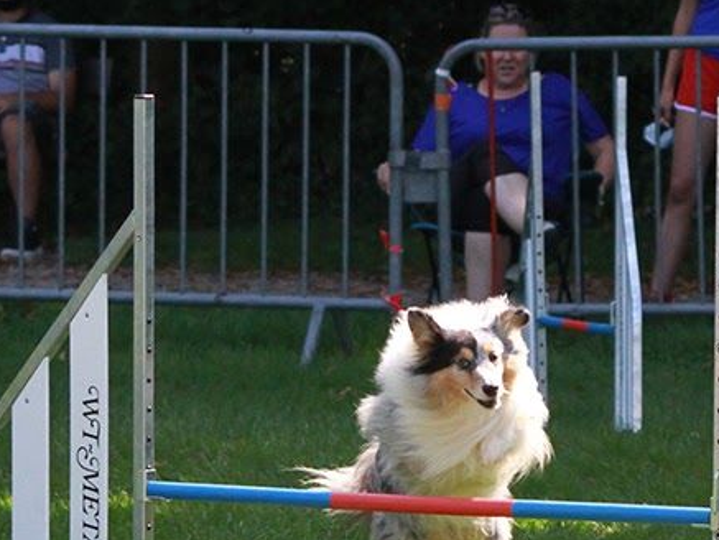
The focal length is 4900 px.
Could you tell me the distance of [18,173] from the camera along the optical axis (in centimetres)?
2108

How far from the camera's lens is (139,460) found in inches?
438

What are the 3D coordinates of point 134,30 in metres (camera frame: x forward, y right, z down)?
(20.14, -0.93, -0.98)

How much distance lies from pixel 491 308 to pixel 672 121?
9.13 metres

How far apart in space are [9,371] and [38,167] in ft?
9.51

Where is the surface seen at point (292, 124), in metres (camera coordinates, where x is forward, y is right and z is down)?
(29.81, -0.41, -0.89)

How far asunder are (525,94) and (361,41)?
0.99 meters

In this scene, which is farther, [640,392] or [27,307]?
[27,307]

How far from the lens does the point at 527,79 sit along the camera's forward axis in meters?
20.9

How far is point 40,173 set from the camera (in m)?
22.0

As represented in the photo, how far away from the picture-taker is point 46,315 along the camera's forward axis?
72.6ft

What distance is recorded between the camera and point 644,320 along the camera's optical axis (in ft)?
69.8

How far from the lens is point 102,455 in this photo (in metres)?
11.1

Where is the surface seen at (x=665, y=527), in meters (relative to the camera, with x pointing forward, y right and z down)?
(14.12, 0.88, 0.74)

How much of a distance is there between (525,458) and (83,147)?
15952 millimetres

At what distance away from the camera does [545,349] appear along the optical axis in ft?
57.1

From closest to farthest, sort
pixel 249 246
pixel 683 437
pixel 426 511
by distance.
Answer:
pixel 426 511 < pixel 683 437 < pixel 249 246

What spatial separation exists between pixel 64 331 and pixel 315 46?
2046 cm

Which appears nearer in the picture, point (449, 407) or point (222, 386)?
point (449, 407)

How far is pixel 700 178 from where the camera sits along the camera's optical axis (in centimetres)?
2007

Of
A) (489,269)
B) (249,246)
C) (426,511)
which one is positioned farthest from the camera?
(249,246)

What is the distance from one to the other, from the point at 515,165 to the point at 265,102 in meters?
1.08

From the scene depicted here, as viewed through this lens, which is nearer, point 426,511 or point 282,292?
point 426,511
